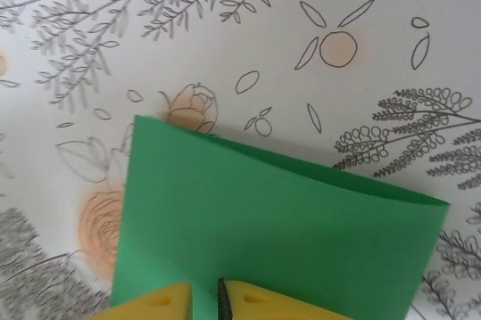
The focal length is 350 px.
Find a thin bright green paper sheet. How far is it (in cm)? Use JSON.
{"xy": [336, 240], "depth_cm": 8.9}
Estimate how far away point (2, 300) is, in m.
0.170
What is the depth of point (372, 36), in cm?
8.7
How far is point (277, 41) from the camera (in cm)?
9.6
